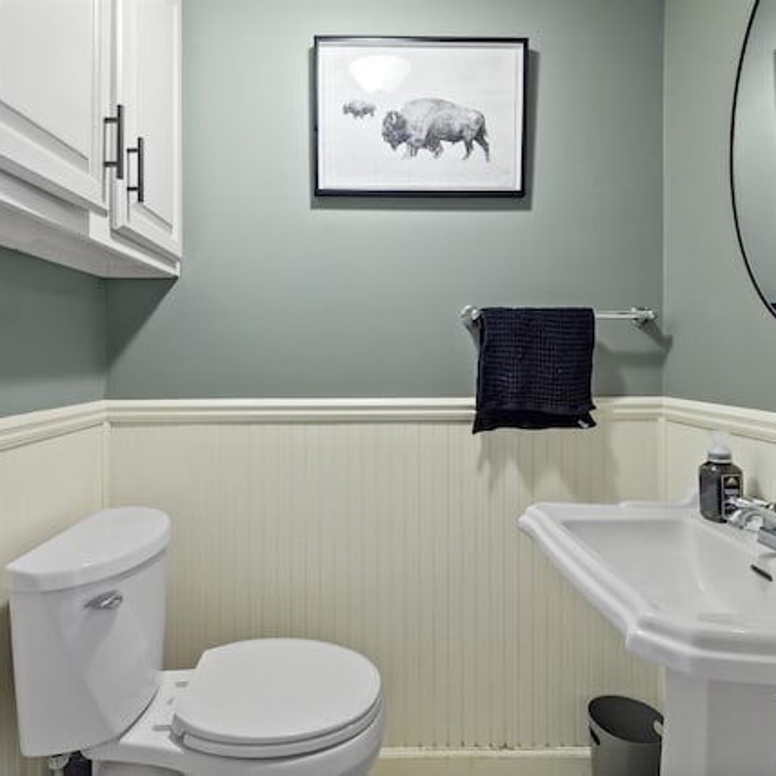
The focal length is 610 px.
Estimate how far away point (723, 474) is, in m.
1.274
